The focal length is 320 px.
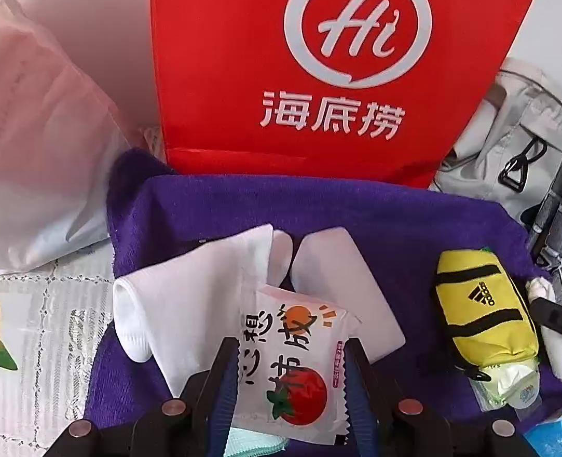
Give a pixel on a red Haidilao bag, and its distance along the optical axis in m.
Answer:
(321, 35), 0.153 m

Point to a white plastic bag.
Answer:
(0, 113)

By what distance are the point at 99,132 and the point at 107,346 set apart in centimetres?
13.4

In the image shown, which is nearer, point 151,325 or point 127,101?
point 151,325

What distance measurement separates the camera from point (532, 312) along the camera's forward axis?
6.92 inches

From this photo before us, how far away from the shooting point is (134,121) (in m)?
0.216

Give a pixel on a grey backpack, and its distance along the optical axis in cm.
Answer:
(513, 139), 23.8 cm

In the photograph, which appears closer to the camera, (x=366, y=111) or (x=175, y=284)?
(x=175, y=284)

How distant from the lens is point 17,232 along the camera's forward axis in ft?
0.488

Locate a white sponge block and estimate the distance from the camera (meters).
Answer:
[342,279], 0.170 meters

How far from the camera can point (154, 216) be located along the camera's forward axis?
20.6 centimetres

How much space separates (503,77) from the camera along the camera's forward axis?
206 mm

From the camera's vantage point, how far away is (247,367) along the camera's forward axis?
0.384 ft

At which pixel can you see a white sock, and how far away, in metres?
[181,300], 0.121 metres

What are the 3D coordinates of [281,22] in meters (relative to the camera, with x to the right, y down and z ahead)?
(-0.001, -0.111, 0.146)

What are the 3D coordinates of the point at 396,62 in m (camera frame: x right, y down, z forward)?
(0.069, -0.104, 0.168)

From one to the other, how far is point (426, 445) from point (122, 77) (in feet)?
1.019

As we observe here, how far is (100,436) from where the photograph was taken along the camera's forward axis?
6.1 cm

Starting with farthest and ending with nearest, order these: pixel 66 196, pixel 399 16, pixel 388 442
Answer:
pixel 66 196, pixel 399 16, pixel 388 442

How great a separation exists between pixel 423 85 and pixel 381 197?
0.320 feet

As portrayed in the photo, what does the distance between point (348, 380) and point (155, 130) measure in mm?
211

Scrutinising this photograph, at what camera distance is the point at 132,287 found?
0.109 m

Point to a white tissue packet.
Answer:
(296, 373)
